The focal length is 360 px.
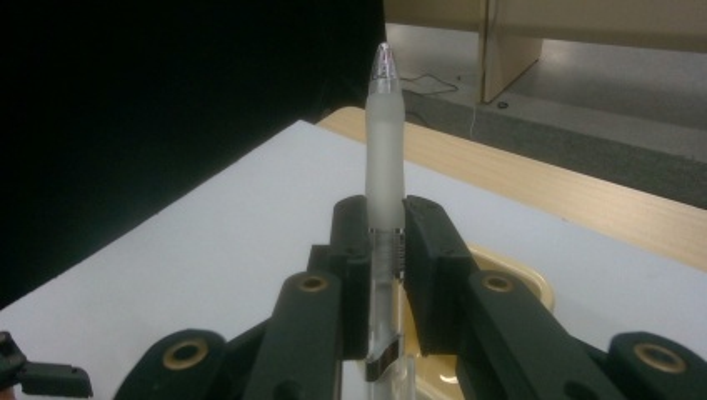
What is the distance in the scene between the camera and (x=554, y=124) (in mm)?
1543

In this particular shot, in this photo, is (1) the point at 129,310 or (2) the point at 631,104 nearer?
(1) the point at 129,310

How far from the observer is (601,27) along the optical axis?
4.228ft

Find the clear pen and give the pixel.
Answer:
(384, 167)

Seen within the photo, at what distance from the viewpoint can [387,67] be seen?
97 mm

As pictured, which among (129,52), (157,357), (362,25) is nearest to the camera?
(157,357)

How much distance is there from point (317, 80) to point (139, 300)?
3.443 ft

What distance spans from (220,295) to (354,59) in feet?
3.87

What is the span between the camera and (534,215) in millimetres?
350

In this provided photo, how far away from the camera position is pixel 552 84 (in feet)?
5.82

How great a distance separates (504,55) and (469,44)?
2.342 feet

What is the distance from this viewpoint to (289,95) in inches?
46.24

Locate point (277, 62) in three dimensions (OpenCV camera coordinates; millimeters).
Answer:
(-229, -419, 1102)

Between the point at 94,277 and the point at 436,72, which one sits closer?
the point at 94,277

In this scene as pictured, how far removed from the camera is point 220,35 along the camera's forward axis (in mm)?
928

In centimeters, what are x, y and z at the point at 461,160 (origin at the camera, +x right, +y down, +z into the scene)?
(13.7, -4.9, 45.9)

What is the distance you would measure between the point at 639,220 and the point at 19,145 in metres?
0.96

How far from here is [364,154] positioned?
477 mm
